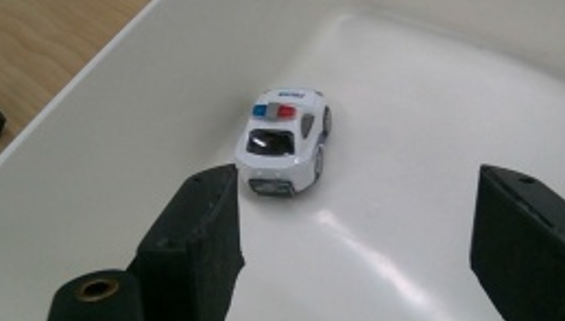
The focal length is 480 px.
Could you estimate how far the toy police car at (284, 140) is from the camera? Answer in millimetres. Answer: 228
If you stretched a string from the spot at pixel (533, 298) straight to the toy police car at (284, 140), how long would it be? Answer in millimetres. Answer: 160
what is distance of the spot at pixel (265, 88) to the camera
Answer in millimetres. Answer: 278
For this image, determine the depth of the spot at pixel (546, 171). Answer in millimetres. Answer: 225
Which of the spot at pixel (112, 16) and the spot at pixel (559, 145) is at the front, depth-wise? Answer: spot at pixel (559, 145)
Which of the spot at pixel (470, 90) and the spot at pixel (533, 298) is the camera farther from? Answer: spot at pixel (470, 90)
